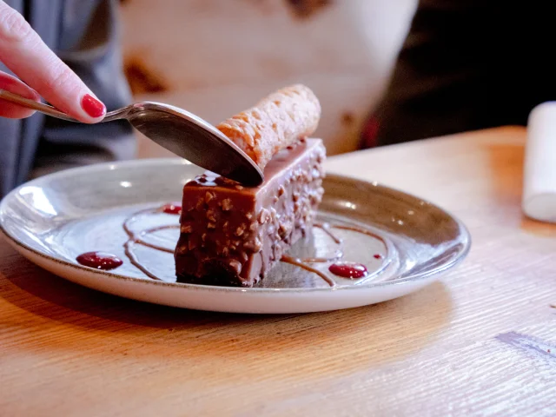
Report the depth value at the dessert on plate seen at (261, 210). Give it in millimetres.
About 500 mm.
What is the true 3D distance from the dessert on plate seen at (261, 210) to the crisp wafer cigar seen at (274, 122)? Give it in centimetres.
About 6.3 cm.
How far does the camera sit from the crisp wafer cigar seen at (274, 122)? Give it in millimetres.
About 543 mm.
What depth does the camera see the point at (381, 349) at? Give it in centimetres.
About 45.3 cm.
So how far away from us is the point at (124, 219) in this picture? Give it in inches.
About 22.4 in.
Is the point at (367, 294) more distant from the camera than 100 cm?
No.
